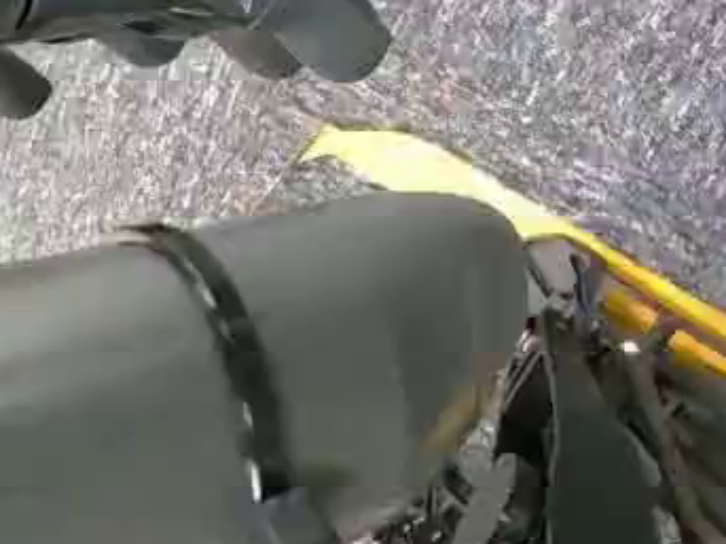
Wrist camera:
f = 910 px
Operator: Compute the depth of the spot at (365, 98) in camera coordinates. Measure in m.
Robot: Close to 0.644 m.
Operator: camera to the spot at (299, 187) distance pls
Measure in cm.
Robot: That's 67.9 cm.
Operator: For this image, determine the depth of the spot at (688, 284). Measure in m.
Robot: The camera is 0.547 m from the spot at (688, 284).
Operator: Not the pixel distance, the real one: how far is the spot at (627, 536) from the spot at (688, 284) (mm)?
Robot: 254 mm or so.
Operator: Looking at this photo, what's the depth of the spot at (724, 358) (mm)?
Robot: About 527 mm from the camera.
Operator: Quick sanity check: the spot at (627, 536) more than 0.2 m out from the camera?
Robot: Yep.
